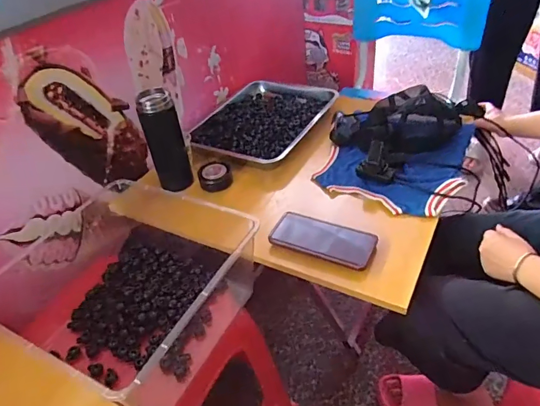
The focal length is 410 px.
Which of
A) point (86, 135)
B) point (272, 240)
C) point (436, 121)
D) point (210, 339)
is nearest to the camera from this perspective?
point (210, 339)

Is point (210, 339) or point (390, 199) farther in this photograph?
point (390, 199)

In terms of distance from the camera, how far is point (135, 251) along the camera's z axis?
0.74 metres

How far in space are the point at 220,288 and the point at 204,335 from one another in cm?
8.0

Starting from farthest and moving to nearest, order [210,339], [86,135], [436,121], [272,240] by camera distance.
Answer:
[436,121] > [86,135] > [272,240] > [210,339]

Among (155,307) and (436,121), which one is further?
(436,121)

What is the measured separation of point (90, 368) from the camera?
0.59 m

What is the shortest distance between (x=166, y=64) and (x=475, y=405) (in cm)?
99.0

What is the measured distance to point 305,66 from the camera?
153.2 centimetres

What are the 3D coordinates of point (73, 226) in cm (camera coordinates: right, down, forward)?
(-37.3, 4.5, 78.4)

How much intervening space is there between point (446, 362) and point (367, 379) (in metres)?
0.43

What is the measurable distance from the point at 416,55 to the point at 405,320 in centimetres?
242.6

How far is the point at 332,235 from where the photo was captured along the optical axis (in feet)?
2.22

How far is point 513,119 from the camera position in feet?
3.22

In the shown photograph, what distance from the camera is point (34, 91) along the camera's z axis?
658 millimetres

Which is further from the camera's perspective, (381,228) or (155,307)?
(381,228)

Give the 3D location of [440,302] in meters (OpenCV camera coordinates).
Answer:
(0.260, 0.152, 0.628)

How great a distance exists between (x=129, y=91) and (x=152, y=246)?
12.50 inches

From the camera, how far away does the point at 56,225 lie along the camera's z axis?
29.60 inches

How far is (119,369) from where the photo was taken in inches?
23.25

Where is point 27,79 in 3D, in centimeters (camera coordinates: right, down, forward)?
(-37.9, -19.3, 64.5)

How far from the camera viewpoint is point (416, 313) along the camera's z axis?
65.2 centimetres

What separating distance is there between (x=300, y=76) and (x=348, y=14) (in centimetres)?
29.9
